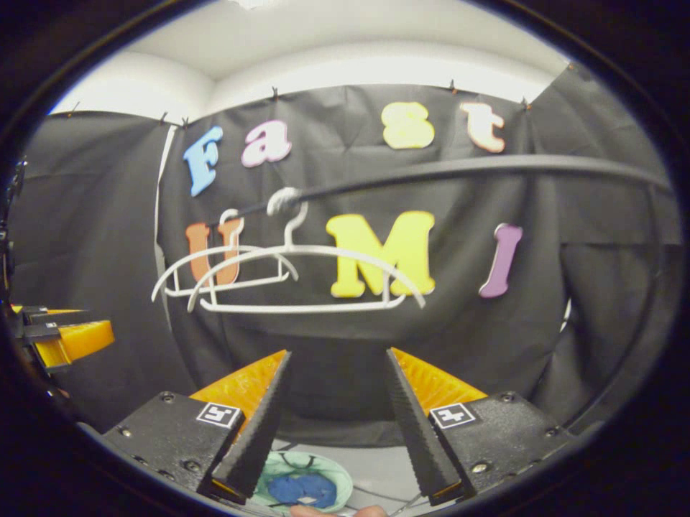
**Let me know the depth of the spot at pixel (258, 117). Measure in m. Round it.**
Somewhere near 0.76 m.

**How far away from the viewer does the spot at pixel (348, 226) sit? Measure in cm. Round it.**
Its depth is about 74 cm.

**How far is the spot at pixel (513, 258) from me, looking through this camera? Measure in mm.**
Roughly 681 mm from the viewpoint.

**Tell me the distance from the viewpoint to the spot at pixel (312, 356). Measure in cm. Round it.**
Depth: 79 cm.

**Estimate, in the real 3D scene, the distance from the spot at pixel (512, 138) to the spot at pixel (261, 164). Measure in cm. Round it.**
~105 cm

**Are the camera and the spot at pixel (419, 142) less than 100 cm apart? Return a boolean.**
True

